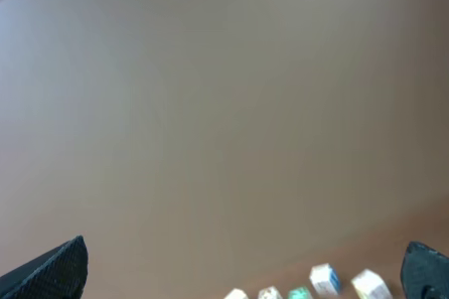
Prompt: What lateral and vertical jog brings the TCP onto the line toward the small pale cube near (371,289)? A rough figure will do.
Response: 6 inches right / 11 inches down

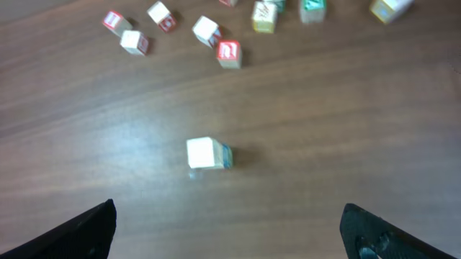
Prompt: What lateral and vertical jog brings the TCP onto the line toward the pale wooden cube near (264,11)? A rough figure will do.
Response: 2 inches right / 3 inches up

